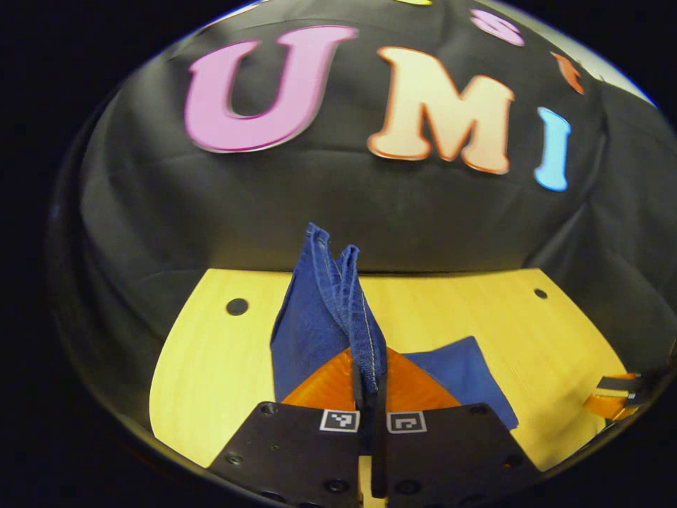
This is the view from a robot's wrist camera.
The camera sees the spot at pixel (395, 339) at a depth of 37.8 cm.
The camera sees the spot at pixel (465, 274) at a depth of 52.6 cm.
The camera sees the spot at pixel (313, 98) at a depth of 27.4 cm.
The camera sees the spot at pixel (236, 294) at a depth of 47.0 cm.
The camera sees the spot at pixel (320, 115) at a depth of 29.3 cm.
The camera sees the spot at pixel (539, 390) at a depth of 20.5 cm.
